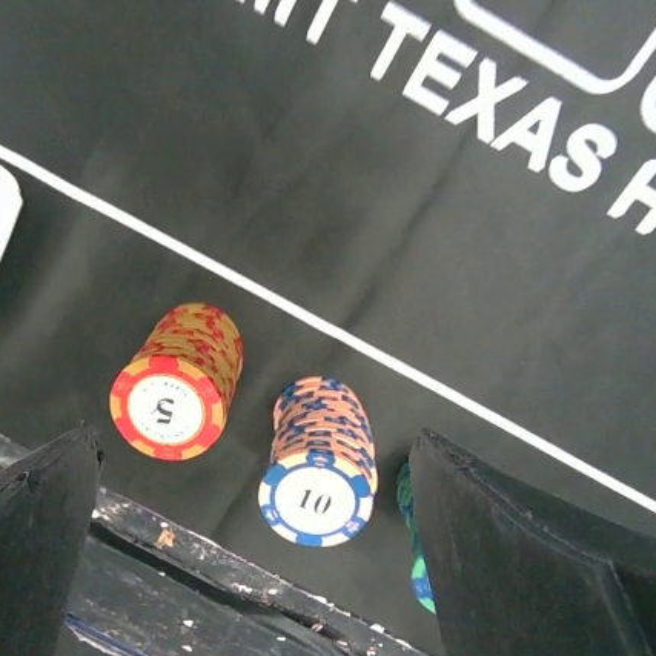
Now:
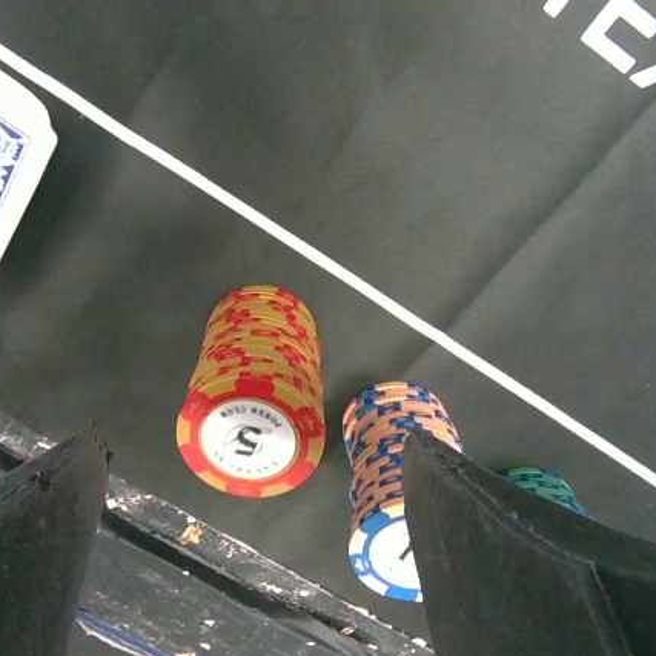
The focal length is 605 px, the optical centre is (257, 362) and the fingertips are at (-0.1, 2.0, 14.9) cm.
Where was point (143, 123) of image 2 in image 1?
[89, 184]
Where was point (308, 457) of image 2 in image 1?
[215, 421]
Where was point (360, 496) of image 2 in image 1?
[272, 462]
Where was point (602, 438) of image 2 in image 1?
[497, 414]
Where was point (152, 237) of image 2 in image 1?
[104, 273]
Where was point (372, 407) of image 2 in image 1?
[292, 398]
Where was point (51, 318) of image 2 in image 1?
[30, 346]
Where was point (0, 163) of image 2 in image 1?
out of view
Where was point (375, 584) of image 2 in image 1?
[286, 533]
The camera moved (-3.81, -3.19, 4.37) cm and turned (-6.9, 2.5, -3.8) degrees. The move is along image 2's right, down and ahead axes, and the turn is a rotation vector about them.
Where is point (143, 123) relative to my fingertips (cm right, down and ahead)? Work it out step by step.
Same point in image 1: (89, 184)
Lens distortion: small
Corrected for the turn = (89, 184) rotated by (6.9, -2.5, 3.8) degrees = (67, 86)
Disparity in x = 67 - 143 = -76 px
Pixels from centre = 67 - 257 = -190 px
Depth = (focal length × move right - pixels from centre × move ahead) / disparity = (605 × (-3.81) - (-190) × 4.37) / (-76) = (-2305.05 - (-830.3)) / (-76) = -1474.75 / (-76) = 19.4 cm
Right of the camera = (x - centre x) × depth / focal length = (143 - 257) × 19.4 / 605 = -3.7 cm
Down from the camera = (y - centre y) × depth / focal length = (123 - 362) × 19.4 / 605 = -7.7 cm
Offset = (right, down, depth) - fingertips = (-3.7, -7.7, 19.4) - (-0.1, 2.0, 14.9) = (-3.6, -9.7, 4.5) cm
Between the fingers? no
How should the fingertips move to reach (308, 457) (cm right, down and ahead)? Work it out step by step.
Same point in image 1: (215, 421)
Lens distortion: small
Corrected for the turn = (215, 421) rotated by (6.9, -2.5, 3.8) degrees = (187, 344)
Disparity in x = 187 - 308 = -121 px
Pixels from centre = 187 - 257 = -70 px
Depth = (focal length × move right - pixels from centre × move ahead) / disparity = (605 × (-3.81) - (-70) × 4.37) / (-121) = (-2305.05 - (-305.9)) / (-121) = -1999.15 / (-121) = 16.5 cm
Right of the camera = (x - centre x) × depth / focal length = (308 - 257) × 16.5 / 605 = 1.4 cm
Down from the camera = (y - centre y) × depth / focal length = (457 - 362) × 16.5 / 605 = 2.6 cm
Offset = (right, down, depth) - fingertips = (1.4, 2.6, 16.5) - (-0.1, 2.0, 14.9) = (1.5, 0.6, 1.6) cm
Between the fingers? maybe
